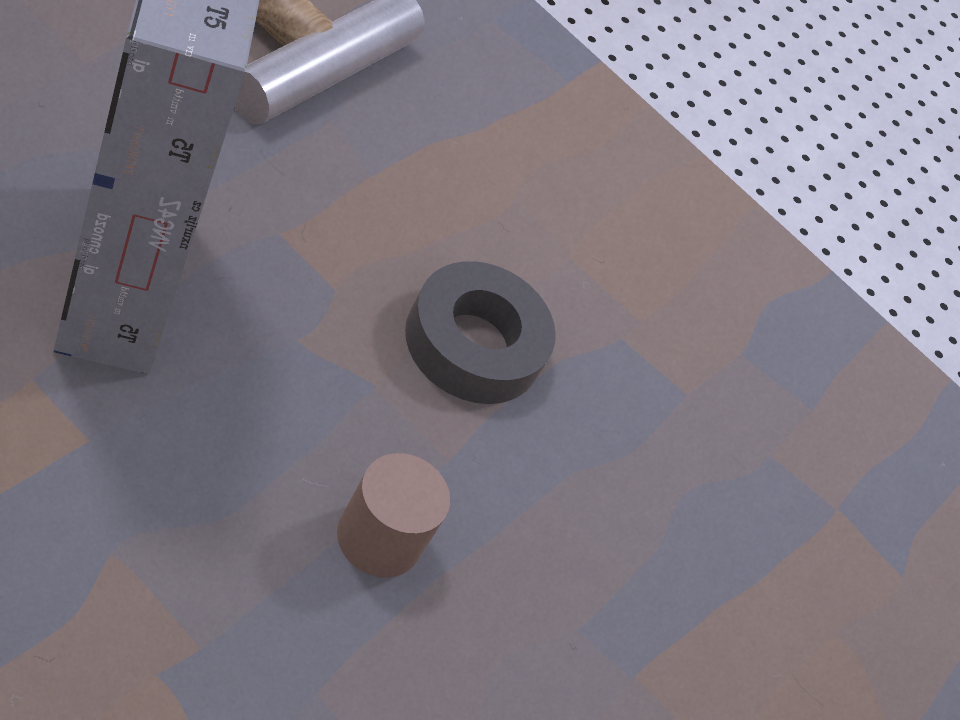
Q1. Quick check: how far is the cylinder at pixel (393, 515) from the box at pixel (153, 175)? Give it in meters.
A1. 0.157 meters

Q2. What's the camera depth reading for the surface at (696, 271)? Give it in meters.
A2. 0.810 meters

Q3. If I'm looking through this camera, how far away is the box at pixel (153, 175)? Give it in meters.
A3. 0.574 meters

